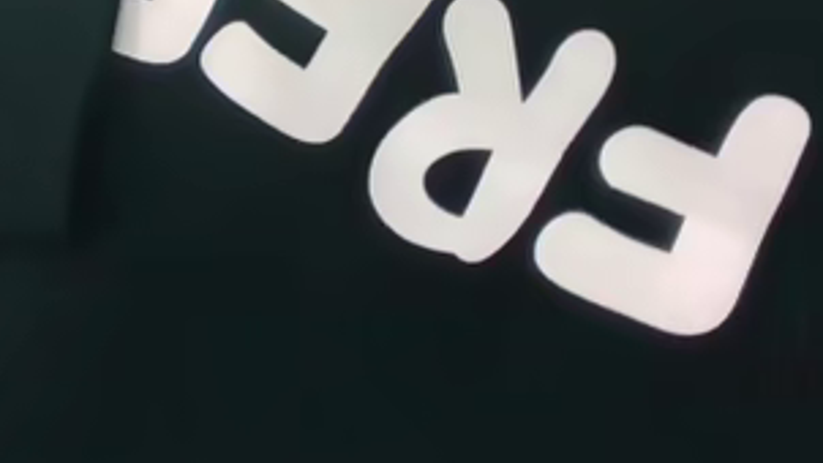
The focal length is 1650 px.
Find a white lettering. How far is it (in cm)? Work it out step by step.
Position in the image: (464, 102)
Endpoints: (429, 99), (558, 164)
Apparent span = √((558 − 429)² + (164 − 99)²) = 144 px
Real span ≈ 2.7 cm
Depth = focal length × real span ÷ apparent span = 1650 × 2.7 ÷ 144 = 30.9 cm
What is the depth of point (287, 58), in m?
0.32
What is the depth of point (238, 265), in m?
0.30
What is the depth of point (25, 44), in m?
0.33
